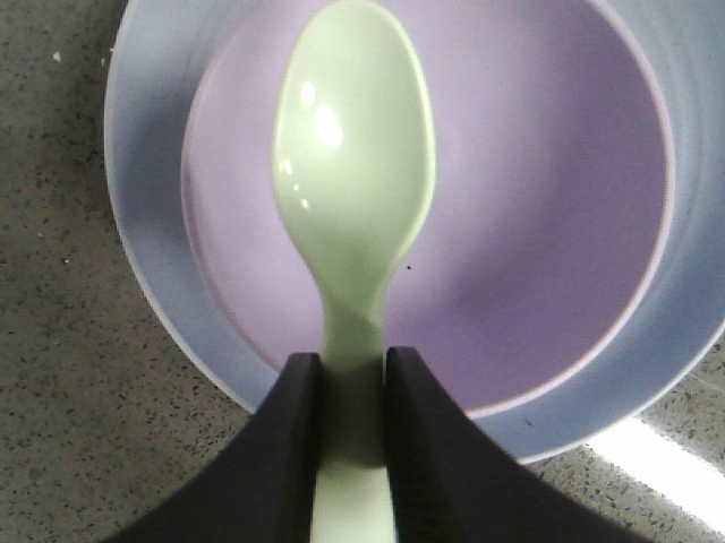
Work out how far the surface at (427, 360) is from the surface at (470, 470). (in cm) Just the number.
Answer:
10
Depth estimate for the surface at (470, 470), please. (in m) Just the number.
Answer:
0.07
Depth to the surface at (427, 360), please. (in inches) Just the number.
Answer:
7
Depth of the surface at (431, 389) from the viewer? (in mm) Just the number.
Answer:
97
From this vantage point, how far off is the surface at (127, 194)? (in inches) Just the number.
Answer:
7
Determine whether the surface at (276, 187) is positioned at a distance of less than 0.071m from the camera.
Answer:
No
